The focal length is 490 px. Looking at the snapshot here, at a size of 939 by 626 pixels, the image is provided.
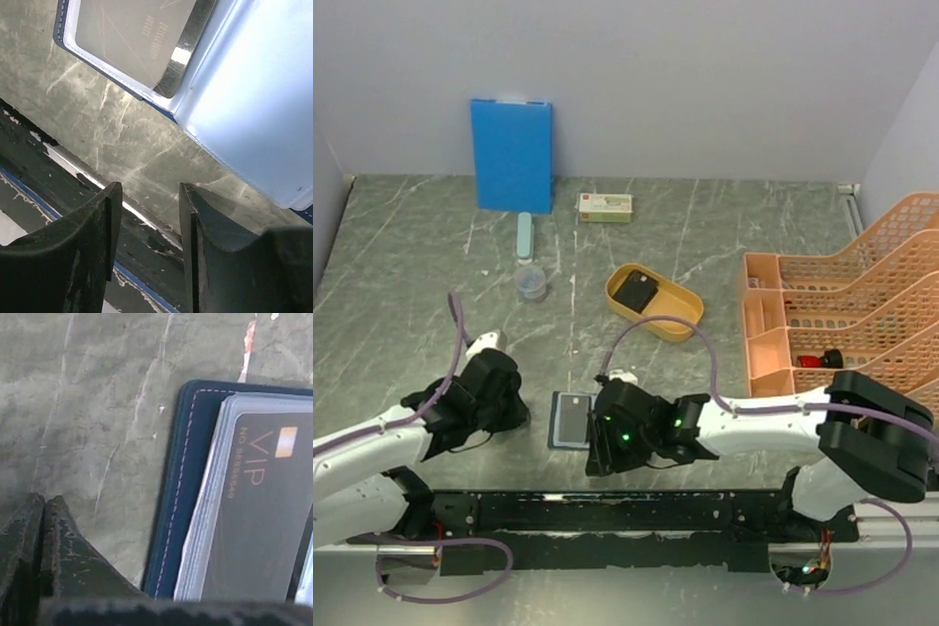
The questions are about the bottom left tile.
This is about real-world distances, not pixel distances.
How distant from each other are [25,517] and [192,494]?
7.4 centimetres

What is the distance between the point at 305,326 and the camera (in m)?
0.18

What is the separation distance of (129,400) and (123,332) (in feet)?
0.07

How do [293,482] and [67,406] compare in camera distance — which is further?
[293,482]

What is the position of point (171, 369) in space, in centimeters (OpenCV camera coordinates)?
(0.4, -3.3, 15.9)

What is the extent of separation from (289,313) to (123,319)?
65 mm

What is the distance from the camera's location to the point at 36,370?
13.5 centimetres

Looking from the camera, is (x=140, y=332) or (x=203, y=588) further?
(x=203, y=588)

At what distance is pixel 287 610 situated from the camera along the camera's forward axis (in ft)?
0.12

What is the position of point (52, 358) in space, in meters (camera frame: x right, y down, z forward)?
(-0.030, -0.032, 0.137)

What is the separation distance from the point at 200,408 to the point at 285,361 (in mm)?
41

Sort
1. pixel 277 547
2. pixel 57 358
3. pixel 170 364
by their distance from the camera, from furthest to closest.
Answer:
pixel 277 547, pixel 170 364, pixel 57 358

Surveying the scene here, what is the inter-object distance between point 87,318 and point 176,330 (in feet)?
0.10

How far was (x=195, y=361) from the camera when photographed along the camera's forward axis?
16.3 centimetres

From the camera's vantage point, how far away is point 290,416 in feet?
0.60

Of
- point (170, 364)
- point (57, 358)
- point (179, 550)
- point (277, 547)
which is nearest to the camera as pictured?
point (57, 358)

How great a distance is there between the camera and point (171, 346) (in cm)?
15.7

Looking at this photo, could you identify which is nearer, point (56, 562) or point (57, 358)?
point (56, 562)

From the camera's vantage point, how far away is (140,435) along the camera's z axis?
0.529 feet

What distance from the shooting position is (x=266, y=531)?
198 mm

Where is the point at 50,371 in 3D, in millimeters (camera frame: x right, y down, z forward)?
(-31, -29, 138)

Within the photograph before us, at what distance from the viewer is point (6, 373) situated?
0.429ft
